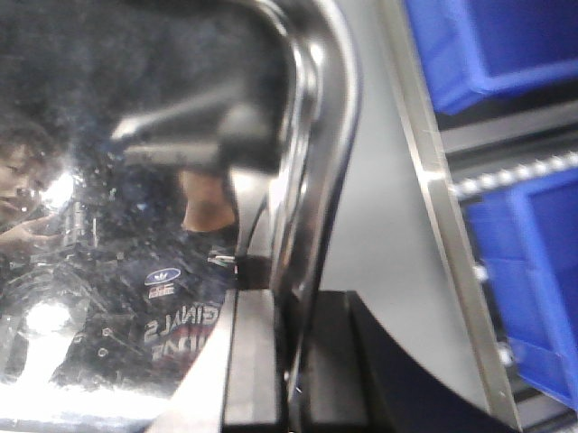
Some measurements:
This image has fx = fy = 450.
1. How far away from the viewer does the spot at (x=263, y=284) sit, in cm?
Roughly 14.0 cm from the viewpoint.
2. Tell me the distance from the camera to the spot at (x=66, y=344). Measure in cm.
The camera is 15.7 cm from the spot at (x=66, y=344).
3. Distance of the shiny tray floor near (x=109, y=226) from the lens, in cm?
Maybe 15.6 cm.
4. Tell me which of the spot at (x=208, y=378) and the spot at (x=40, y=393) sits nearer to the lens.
Pretty sure it's the spot at (x=208, y=378).
